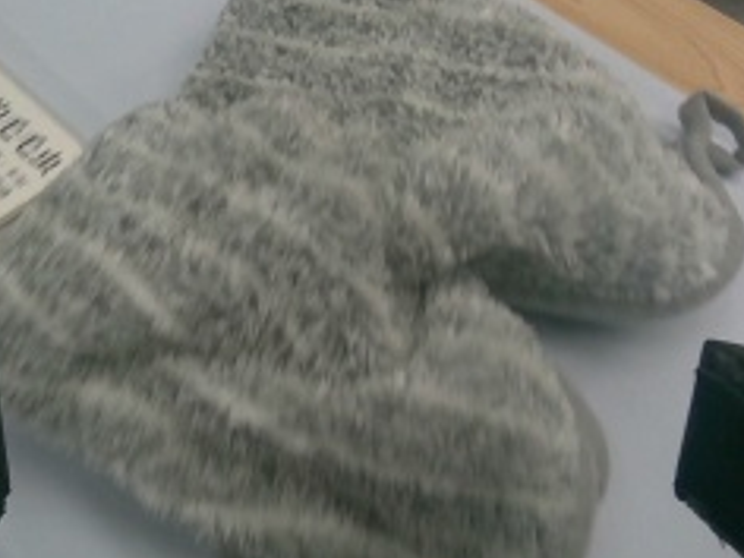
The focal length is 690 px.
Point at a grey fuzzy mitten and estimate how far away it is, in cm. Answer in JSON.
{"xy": [603, 231], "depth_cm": 17.3}
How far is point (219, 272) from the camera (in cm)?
15.6
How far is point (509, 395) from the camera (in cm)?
14.4
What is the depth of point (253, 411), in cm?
14.9
